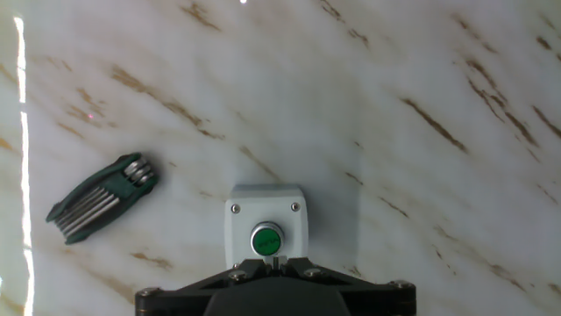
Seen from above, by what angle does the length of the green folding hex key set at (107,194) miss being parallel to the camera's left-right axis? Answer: 34 degrees
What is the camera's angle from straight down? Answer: 6 degrees
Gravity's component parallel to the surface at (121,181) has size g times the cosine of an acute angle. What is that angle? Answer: 88 degrees
